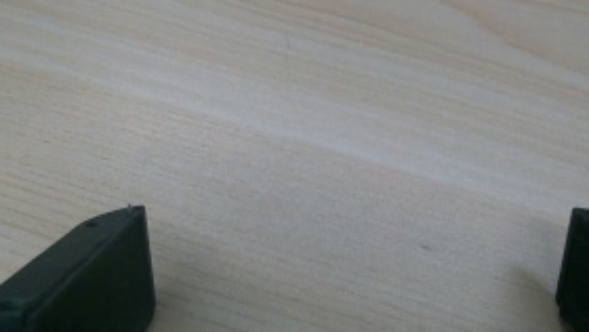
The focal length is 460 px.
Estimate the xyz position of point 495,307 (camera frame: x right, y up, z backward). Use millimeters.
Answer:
(44, -31, -95)

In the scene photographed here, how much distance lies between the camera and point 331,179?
0.11m

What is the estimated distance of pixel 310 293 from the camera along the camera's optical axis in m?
0.10

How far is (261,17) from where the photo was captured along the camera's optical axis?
14.4 centimetres

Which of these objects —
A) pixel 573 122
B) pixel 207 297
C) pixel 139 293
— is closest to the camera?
pixel 139 293

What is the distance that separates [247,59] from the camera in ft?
0.44

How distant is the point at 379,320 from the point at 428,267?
17mm

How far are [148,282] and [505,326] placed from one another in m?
0.07

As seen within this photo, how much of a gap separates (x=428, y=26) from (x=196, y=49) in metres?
0.07

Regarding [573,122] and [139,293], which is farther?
[573,122]

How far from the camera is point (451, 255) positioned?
10.2cm

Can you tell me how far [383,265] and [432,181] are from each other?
0.03 meters

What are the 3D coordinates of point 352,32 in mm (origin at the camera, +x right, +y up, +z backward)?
(18, 40, -140)

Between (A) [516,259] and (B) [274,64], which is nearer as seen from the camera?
(A) [516,259]

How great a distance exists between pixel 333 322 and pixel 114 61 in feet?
0.32

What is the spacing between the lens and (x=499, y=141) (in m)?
0.12

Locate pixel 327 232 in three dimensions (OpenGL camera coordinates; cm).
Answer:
(0.8, -1.6, -10.6)

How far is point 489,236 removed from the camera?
0.342 ft

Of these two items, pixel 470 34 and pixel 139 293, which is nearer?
pixel 139 293

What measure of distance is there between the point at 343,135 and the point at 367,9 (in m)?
0.05

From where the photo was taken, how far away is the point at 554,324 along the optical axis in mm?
93

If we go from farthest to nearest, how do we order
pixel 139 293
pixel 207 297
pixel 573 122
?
pixel 573 122 → pixel 207 297 → pixel 139 293

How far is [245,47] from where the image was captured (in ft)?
0.45
